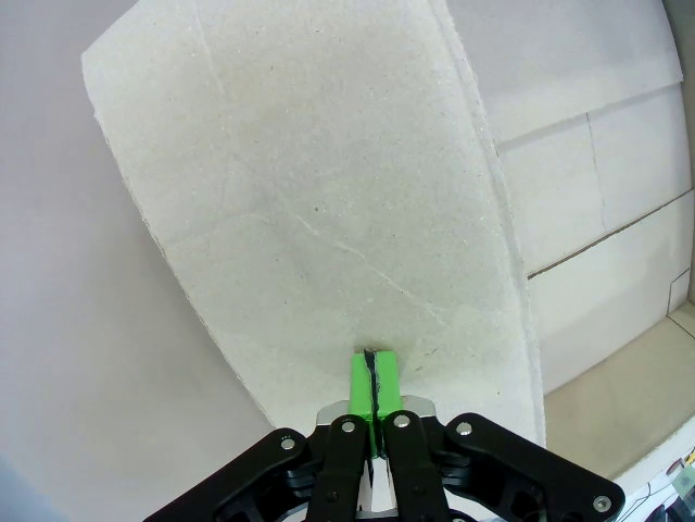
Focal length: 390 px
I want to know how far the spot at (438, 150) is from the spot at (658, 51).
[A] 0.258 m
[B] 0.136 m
[A] 0.258 m
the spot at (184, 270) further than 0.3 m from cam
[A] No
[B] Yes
[A] No
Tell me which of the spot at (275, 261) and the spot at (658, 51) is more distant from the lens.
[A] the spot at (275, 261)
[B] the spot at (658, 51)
[B] the spot at (658, 51)
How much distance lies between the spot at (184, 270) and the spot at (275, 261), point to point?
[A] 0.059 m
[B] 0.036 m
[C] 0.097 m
[B] 0.036 m
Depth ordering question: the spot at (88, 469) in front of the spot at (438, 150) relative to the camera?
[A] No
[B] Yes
[A] No
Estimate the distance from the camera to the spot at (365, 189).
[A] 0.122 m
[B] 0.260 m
[A] 0.122 m
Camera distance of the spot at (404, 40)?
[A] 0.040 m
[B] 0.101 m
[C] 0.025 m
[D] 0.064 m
[B] 0.101 m
